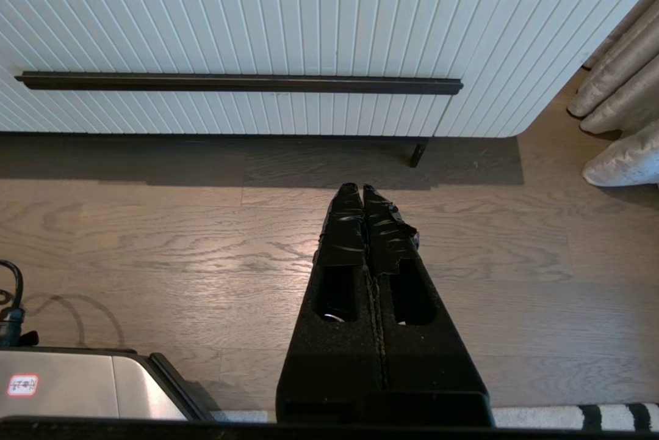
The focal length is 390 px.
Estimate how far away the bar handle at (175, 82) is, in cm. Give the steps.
Actual size: about 59.8 cm
Edge pixels: (17, 80), (462, 87)
Size in the image = sqrt((462 - 17)^2 + (87 - 80)^2) = 445 px
Distance from the camera = focal length * actual size / size in the image = 390 * 59.8 / 445 = 52.4 cm
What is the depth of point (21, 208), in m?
0.766
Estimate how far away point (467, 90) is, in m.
0.542
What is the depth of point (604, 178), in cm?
73.9
